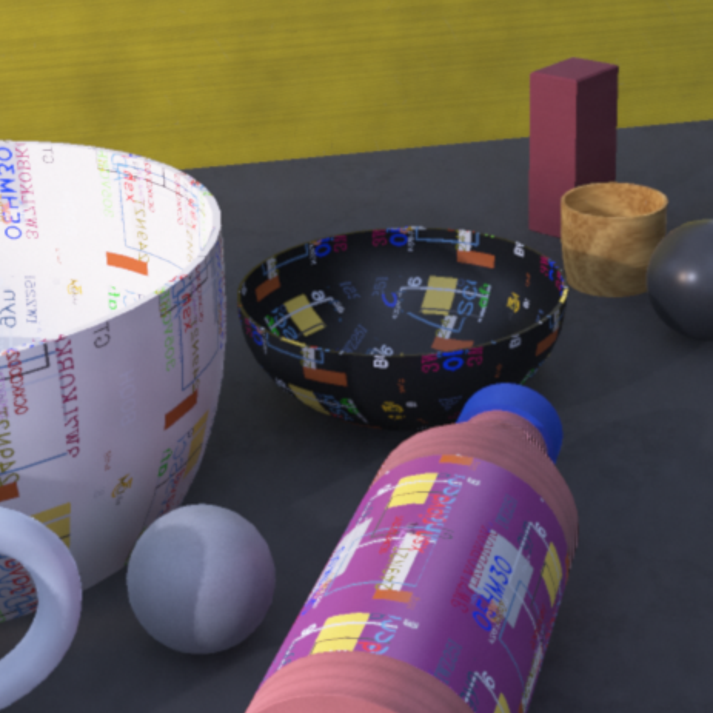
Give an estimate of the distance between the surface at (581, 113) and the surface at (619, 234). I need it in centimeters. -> 7.0
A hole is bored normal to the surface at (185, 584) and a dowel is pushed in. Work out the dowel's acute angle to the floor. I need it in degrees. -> 28
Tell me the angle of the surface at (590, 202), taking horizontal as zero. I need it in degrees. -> 89
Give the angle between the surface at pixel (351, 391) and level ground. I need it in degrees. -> 71
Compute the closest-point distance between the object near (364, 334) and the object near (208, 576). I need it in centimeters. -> 7.6
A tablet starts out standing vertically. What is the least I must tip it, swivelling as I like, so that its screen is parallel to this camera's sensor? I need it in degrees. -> 25
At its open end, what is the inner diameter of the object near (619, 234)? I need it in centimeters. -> 3.8
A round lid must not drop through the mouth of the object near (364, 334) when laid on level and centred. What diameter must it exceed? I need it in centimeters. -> 10.6
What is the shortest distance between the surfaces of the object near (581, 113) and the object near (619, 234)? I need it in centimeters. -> 2.2
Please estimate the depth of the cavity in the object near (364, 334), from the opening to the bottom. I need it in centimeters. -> 3.9
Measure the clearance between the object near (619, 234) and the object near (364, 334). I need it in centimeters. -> 5.5
